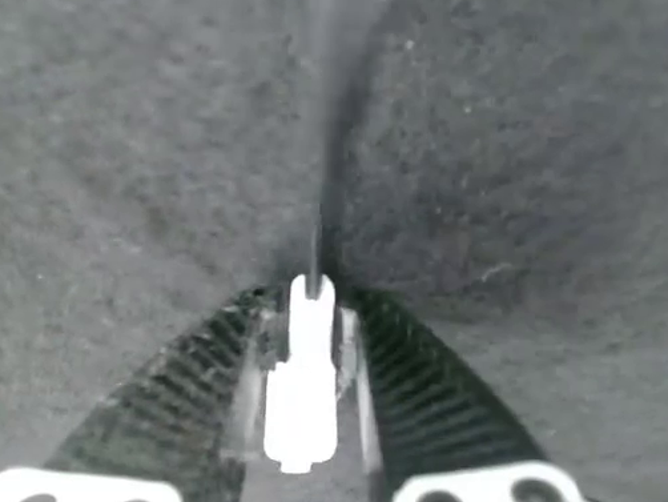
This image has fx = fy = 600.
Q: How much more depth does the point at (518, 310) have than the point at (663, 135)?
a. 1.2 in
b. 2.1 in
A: a
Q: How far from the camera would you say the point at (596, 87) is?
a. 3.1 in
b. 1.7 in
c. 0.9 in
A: a
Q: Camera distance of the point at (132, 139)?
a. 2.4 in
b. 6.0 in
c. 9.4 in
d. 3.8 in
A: d
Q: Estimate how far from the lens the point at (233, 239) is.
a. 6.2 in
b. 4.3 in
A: b
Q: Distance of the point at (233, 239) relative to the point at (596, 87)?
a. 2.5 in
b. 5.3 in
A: a
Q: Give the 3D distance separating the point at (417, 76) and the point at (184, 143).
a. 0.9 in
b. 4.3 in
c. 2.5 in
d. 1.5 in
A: d
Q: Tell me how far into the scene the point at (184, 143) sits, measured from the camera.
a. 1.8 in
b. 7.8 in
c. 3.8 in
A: c
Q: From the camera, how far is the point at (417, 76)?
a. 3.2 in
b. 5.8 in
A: a
